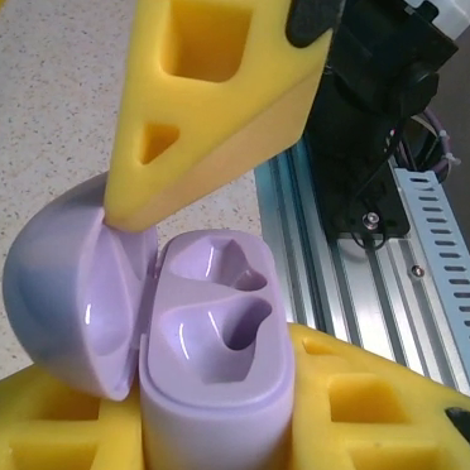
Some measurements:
What's the real length of the lid seen at (77,274), longest dimension, in mm?
Answer: About 30 millimetres.
Estimate how far from the lens the pale purple charging case is. [mm]
Answer: About 60 millimetres.
